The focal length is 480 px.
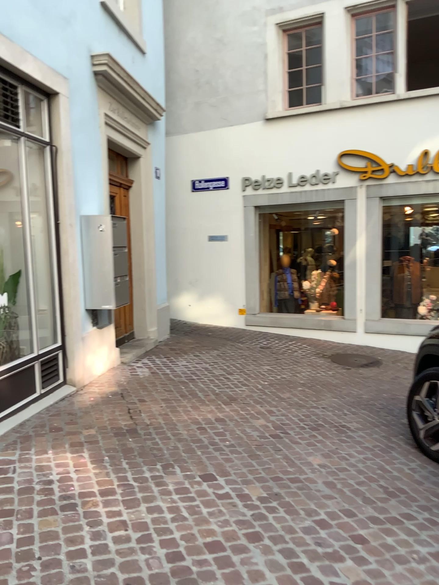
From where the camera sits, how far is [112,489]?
8.91 ft

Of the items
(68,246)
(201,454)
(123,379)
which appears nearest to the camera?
(201,454)

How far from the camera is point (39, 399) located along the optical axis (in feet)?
13.2

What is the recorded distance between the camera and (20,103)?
387cm

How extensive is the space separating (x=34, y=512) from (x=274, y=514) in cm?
125

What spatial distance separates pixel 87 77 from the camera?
4891mm

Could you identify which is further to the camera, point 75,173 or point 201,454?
point 75,173

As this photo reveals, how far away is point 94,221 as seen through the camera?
474 centimetres

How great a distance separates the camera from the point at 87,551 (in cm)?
217

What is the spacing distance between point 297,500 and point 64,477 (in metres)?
1.36

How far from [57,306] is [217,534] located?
2.72m

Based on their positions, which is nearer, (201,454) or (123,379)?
(201,454)

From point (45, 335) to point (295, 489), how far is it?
8.91 ft

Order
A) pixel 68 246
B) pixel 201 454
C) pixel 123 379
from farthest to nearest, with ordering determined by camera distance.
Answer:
pixel 123 379 → pixel 68 246 → pixel 201 454

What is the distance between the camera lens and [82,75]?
4.79 metres

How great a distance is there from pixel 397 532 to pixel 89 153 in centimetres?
426

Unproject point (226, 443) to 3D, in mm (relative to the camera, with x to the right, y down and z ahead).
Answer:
(43, 1103, 3504)

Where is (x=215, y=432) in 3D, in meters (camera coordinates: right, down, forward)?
(-0.04, 1.08, 3.71)

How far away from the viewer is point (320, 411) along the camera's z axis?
4.40 meters

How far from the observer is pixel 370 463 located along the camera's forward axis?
3.40 metres

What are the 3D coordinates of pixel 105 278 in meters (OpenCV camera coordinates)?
(-1.15, -0.12, 4.82)

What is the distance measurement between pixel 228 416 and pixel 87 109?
332 centimetres
